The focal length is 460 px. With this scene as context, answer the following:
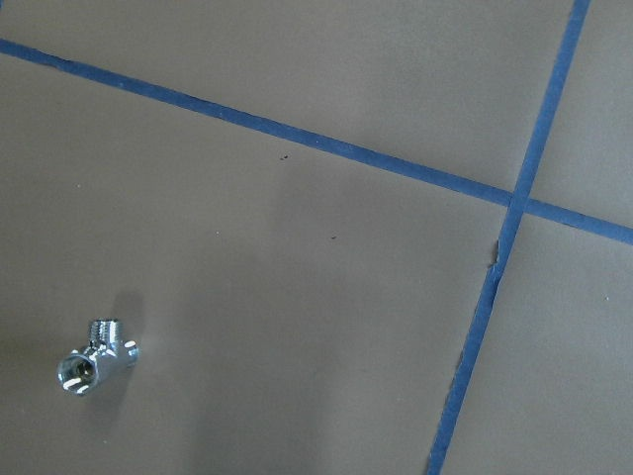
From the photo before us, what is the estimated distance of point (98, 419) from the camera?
0.318 metres

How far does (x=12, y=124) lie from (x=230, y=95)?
16.2 centimetres

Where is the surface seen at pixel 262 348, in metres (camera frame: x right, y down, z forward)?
(-0.038, 0.077, 0.313)

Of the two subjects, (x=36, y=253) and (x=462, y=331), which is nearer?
(x=462, y=331)

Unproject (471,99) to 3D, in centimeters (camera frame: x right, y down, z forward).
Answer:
(10.4, -9.2, 31.0)

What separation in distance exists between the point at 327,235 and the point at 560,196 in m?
0.156

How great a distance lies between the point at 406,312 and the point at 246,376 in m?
0.117

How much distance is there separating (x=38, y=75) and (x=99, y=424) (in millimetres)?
253

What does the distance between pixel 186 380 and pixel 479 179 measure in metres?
0.242

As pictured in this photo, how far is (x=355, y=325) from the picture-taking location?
309mm

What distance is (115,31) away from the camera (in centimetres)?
33.0

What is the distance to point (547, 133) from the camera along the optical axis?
30.5 cm

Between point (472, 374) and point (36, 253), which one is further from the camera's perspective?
point (36, 253)

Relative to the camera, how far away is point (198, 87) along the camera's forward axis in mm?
323

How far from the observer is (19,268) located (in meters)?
0.326

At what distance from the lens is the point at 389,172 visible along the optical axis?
1.023 feet

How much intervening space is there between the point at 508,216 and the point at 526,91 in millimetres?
85

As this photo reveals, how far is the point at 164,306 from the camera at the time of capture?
318mm

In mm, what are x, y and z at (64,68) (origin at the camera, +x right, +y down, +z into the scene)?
(-183, -121, 331)

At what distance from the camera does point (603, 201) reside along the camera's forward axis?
0.988 ft
